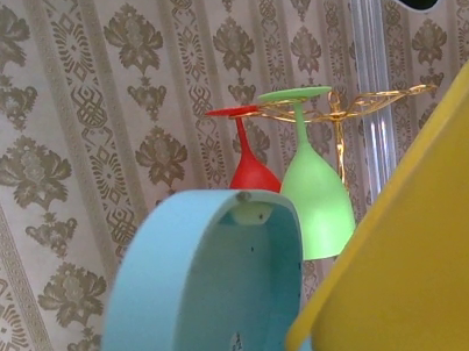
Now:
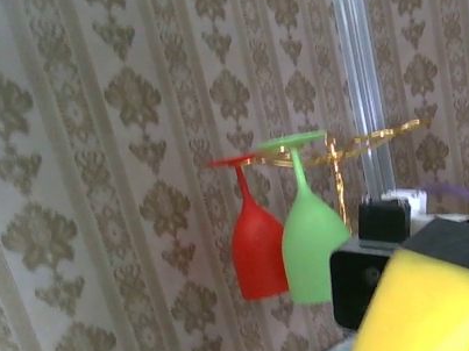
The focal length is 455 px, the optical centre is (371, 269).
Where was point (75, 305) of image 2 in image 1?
[66, 246]
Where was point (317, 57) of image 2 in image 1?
[325, 14]
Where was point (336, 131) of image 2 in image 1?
[340, 94]
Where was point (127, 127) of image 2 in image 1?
[126, 68]
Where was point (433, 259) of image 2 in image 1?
moved
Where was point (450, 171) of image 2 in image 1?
hidden
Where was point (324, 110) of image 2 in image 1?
[328, 71]
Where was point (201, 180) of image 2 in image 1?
[200, 131]
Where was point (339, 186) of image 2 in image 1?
[339, 147]
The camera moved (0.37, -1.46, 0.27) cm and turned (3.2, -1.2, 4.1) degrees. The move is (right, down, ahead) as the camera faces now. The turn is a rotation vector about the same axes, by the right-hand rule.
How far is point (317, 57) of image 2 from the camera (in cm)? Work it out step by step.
Same point in image 1: (325, 14)
Lens distortion: small
With the camera's turn undone = (325, 14) rotated by (-3.2, 1.2, -4.1) degrees = (319, 50)
Parallax in y = 50 − 57 = -7 px, too small to triangulate
Depth by eye ≈ 78.6 cm
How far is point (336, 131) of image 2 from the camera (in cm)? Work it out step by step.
Same point in image 1: (340, 94)
Lens distortion: small
With the camera's turn undone = (340, 94) rotated by (-3.2, 1.2, -4.1) degrees = (339, 125)
Parallax in y = 125 − 131 = -6 px, too small to triangulate
Depth by eye ≈ 82.6 cm
